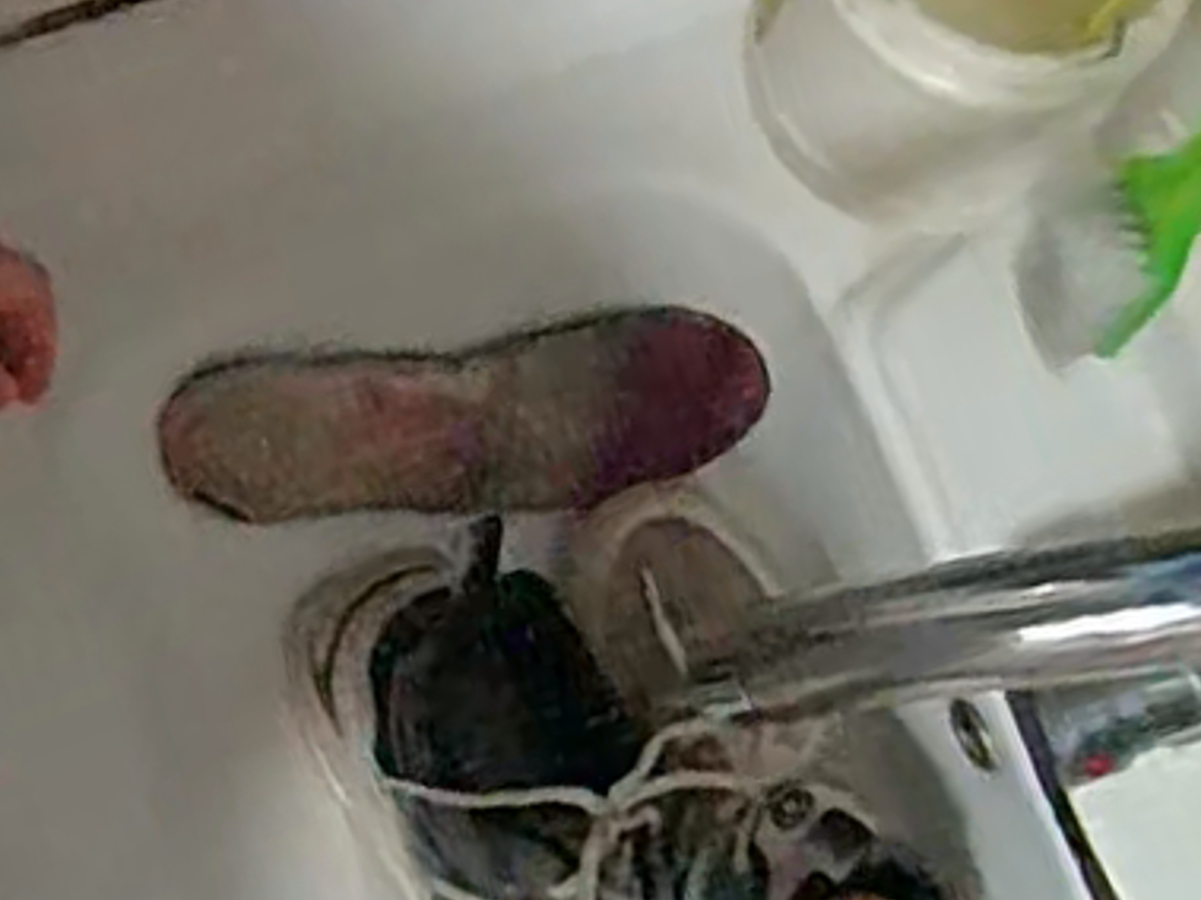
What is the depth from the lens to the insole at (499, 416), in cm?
72.5
